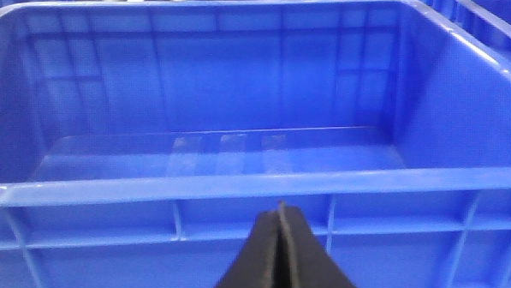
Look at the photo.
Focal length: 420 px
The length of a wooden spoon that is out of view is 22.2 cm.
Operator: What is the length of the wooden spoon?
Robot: 22.2 cm
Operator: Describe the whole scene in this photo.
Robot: A blue plastic bin with nothing inside it fills most of the view. Its front wall has raised ribs, and a dark, pointed gripper part pokes up from the bottom edge. Small bits of the background show along the top.
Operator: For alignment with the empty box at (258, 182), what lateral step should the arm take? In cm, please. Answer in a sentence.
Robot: To be in line with the empty box at (258, 182), the fingertips should slide 0.8 cm to the left.
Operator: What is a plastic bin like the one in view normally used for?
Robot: Storing or carrying things
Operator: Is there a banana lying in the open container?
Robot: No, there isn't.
